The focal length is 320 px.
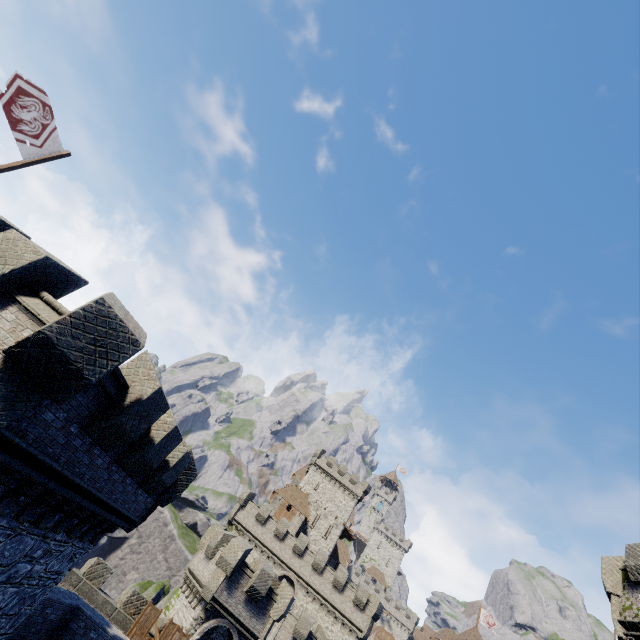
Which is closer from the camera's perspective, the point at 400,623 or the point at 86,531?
the point at 86,531

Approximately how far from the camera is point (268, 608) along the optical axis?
2331 centimetres

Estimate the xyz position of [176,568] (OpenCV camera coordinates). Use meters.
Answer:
(-29.01, 50.23, 64.69)

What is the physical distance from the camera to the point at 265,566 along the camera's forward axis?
23.8 metres

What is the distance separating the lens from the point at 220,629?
24281 millimetres

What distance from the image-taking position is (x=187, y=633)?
2073cm

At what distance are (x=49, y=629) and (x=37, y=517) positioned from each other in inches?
437

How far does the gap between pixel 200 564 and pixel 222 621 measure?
4.30 meters

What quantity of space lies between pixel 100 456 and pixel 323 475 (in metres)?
55.9

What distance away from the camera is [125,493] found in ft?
35.9

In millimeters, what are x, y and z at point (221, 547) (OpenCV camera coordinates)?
(-7609, 17573, 24719)

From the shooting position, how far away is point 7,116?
10391 mm

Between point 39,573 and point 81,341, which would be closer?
point 81,341

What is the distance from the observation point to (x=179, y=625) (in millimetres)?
20062

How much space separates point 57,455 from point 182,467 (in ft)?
19.7

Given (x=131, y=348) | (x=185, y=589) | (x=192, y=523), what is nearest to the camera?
(x=131, y=348)

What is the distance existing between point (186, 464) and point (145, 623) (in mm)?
14804

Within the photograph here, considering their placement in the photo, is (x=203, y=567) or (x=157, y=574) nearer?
(x=203, y=567)

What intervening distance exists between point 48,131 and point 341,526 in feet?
199

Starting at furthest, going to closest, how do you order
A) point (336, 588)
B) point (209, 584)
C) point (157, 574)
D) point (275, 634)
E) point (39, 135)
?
point (157, 574)
point (336, 588)
point (275, 634)
point (209, 584)
point (39, 135)

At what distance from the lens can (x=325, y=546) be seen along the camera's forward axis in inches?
2029

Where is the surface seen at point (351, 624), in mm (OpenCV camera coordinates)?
(3624, 35029, 36812)

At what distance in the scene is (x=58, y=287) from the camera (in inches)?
302
